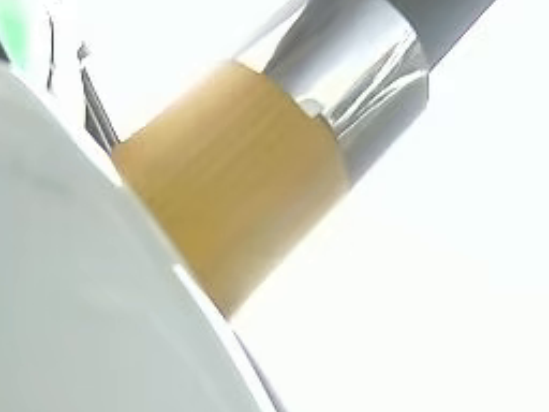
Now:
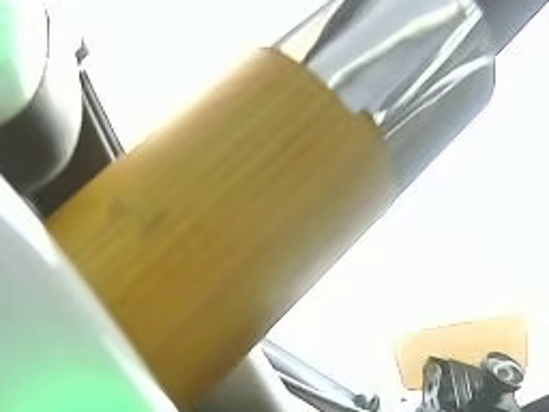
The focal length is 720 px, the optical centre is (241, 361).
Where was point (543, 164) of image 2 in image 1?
[519, 338]
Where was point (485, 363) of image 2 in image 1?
out of view
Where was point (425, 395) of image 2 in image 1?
out of view
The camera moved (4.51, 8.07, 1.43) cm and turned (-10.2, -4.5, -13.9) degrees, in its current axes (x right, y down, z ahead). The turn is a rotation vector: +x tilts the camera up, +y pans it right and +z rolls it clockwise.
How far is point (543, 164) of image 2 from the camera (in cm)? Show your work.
Same point in image 1: (519, 338)
Lens distortion: too large to triangulate
Depth ≈ 47.2 cm
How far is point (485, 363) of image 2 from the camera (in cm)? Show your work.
Same point in image 1: out of view, so can't triangulate
Depth ≈ 32.3 cm
